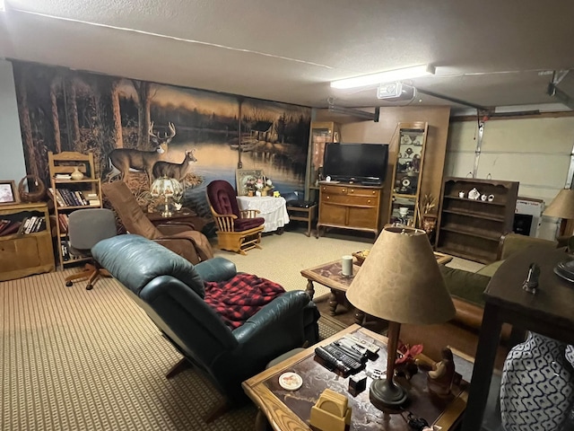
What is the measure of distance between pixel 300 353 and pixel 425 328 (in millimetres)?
912

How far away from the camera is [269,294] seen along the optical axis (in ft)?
7.29

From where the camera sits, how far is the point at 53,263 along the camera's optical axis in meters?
3.65

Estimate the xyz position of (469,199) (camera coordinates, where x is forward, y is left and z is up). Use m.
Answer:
(4.70, -2.73, 0.23)

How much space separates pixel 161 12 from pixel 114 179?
281 centimetres

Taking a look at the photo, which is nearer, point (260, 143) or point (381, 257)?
point (381, 257)

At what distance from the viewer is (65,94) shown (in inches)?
145

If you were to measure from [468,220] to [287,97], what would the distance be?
3464 mm

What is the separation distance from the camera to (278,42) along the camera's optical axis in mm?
2439

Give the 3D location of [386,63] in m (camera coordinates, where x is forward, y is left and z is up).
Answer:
(2.89, -0.91, 1.40)

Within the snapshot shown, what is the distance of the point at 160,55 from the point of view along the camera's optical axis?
9.61ft

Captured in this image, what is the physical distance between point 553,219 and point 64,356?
608 cm

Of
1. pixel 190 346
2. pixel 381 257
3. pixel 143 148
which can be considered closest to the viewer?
pixel 381 257

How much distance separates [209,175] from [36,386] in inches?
141

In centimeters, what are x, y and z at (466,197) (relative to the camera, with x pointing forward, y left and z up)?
(478, -273, 28)

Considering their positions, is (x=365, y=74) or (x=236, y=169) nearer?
(x=365, y=74)

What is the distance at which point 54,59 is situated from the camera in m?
3.26

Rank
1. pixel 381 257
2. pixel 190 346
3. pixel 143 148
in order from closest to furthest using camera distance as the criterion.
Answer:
pixel 381 257
pixel 190 346
pixel 143 148

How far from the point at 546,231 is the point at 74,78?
22.1 feet

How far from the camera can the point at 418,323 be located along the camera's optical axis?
3.34 ft

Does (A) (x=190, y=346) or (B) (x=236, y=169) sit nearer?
(A) (x=190, y=346)

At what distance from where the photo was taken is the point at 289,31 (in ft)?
7.26

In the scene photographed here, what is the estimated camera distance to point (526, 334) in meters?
1.37
